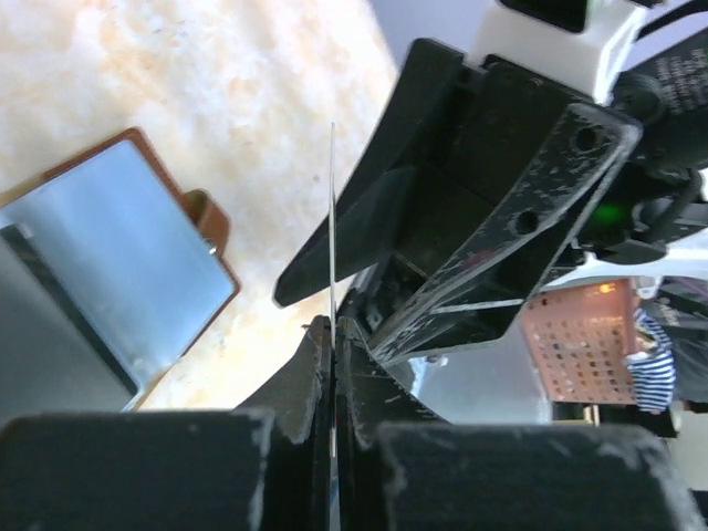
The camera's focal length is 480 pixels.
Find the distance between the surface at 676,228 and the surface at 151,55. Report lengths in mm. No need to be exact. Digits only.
325

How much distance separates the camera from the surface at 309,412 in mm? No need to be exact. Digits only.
76

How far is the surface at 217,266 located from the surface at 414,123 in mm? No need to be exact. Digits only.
129

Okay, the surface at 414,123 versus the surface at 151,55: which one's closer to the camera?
surface at 414,123

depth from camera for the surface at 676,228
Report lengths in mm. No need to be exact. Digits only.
295

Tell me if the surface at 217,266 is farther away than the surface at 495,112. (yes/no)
yes

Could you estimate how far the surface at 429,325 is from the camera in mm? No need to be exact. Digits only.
186

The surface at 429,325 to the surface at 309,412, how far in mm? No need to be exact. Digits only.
116

